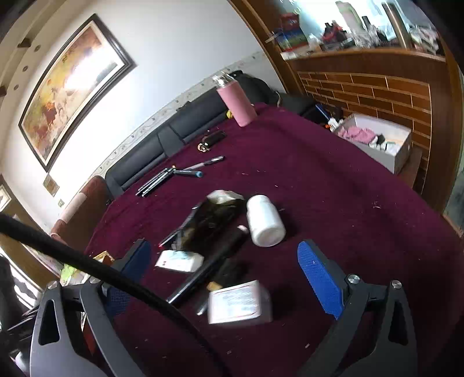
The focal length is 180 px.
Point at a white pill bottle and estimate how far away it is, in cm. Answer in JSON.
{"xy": [264, 220], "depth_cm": 18.2}
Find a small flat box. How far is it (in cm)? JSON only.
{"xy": [239, 302], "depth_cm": 12.8}
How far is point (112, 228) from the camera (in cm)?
53.1
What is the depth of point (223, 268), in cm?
18.3
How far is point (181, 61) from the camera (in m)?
1.31
